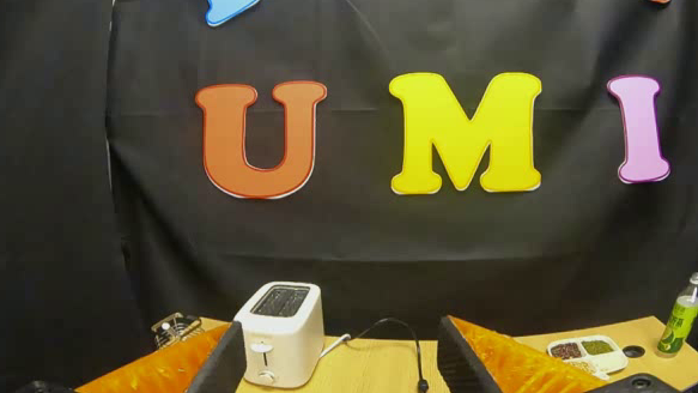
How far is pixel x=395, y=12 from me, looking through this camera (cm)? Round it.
82cm
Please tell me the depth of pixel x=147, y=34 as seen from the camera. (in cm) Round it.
85cm
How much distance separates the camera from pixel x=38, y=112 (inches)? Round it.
25in
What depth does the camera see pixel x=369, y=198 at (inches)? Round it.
35in
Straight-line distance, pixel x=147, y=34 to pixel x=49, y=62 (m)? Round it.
0.30m
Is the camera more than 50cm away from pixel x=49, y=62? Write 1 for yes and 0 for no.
1
